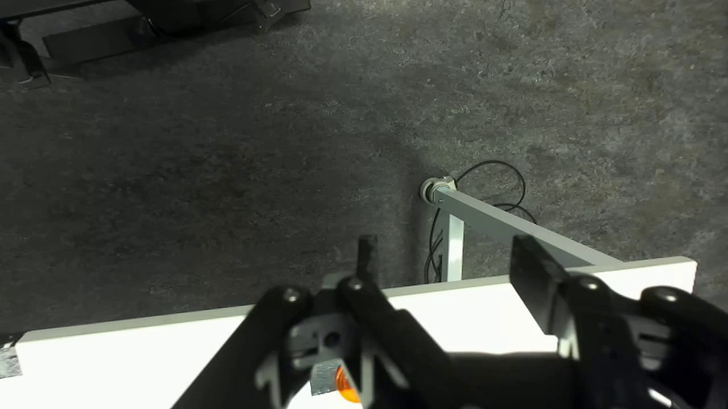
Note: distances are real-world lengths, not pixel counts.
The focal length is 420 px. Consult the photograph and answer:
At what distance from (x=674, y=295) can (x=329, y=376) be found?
0.437 meters

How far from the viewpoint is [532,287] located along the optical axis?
0.148 m

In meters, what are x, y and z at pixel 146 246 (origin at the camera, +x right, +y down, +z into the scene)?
(-0.615, 0.114, 1.170)

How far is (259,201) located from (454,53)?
72.1cm

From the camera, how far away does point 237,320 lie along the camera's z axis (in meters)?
0.449

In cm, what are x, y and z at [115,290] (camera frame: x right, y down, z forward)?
(-70.8, 24.1, 118.2)

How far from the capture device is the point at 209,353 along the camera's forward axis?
44.9 centimetres

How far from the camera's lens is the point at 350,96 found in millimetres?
1197

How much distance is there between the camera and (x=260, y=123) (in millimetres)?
1160

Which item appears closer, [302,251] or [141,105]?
[141,105]

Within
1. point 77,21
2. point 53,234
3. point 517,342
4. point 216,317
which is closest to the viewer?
point 216,317

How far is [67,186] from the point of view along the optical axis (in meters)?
1.089

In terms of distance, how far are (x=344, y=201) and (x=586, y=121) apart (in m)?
0.850

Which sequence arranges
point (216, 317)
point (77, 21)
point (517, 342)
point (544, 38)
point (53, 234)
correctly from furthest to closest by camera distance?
point (544, 38) > point (53, 234) > point (77, 21) > point (517, 342) > point (216, 317)

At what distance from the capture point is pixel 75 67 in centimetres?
102.9

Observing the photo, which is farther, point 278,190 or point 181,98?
point 278,190

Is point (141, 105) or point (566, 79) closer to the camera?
point (141, 105)

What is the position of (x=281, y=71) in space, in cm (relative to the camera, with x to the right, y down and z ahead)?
(-23.2, -36.6, 113.9)

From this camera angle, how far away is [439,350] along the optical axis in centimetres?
9.0

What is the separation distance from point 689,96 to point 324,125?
1280 mm

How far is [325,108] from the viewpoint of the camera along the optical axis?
3.900ft

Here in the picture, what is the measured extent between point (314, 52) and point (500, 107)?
1.962 ft

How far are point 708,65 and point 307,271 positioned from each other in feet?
5.032
